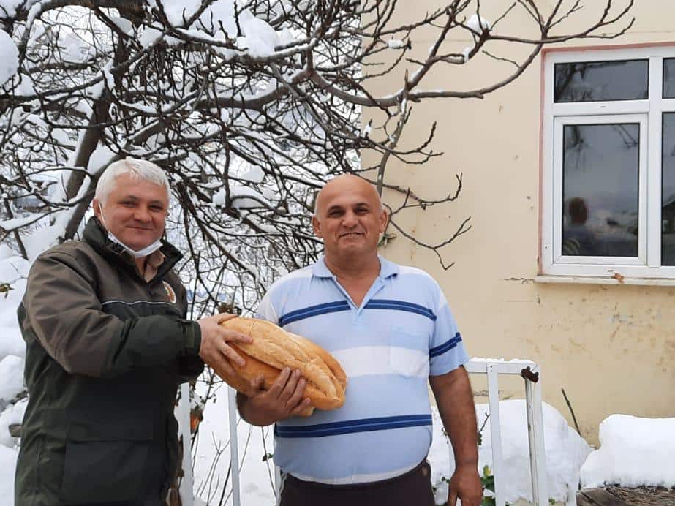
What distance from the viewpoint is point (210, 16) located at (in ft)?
11.4

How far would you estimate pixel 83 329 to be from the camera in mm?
1878

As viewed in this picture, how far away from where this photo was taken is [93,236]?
2178 mm

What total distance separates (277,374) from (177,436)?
549mm

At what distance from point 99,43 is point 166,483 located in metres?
4.09

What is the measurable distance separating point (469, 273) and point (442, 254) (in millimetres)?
236

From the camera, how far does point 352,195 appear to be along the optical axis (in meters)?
2.19

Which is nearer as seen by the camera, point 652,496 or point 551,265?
point 652,496

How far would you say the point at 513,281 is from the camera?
4.55 m

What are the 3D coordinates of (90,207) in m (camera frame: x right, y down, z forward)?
(-1.50, -0.29, 4.34)

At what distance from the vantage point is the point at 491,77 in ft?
15.0

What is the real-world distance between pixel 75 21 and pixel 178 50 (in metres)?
2.19

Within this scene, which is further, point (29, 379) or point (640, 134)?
point (640, 134)

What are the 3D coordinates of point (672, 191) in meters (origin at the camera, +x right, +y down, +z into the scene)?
(2.28, -0.42, 4.28)

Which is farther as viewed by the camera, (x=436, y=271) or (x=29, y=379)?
(x=436, y=271)

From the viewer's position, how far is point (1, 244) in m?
5.08

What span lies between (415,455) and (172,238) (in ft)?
17.0

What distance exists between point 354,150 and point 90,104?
1740 mm

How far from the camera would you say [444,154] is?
15.3 feet

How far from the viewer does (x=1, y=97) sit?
3.64 m

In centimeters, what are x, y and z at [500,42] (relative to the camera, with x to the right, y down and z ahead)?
(115, -149, 454)
